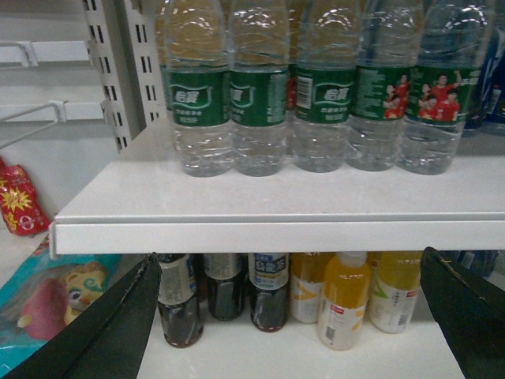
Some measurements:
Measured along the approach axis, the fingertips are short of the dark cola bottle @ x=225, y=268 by 0.286 m.
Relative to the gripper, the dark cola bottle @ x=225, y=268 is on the left.
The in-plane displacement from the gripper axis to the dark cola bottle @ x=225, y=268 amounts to 0.059 m left and 0.269 m down.
